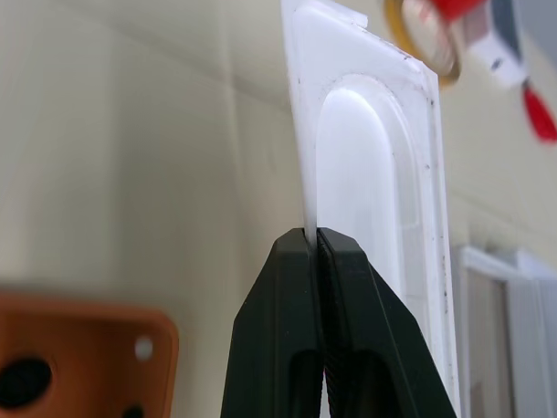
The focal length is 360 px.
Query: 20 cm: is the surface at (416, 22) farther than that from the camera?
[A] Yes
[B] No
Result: A
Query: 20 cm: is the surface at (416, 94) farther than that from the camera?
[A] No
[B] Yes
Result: A
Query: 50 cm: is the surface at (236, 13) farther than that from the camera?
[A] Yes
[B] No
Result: B
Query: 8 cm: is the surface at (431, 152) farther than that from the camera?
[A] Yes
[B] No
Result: A
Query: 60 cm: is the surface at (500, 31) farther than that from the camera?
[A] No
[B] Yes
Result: A
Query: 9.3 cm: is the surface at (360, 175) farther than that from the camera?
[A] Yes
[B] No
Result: A
